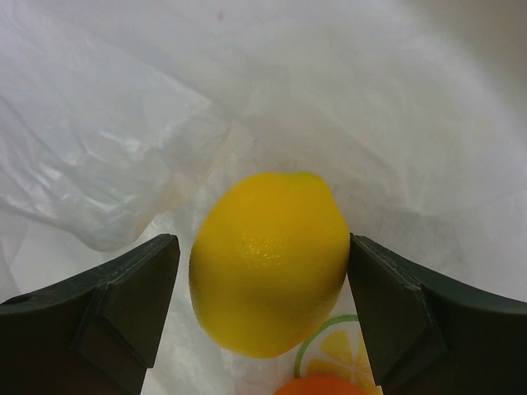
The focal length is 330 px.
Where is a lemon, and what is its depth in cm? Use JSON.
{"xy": [272, 284], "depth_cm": 12.0}
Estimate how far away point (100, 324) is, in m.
0.080
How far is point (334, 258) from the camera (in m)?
0.129
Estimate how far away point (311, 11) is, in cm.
15.1
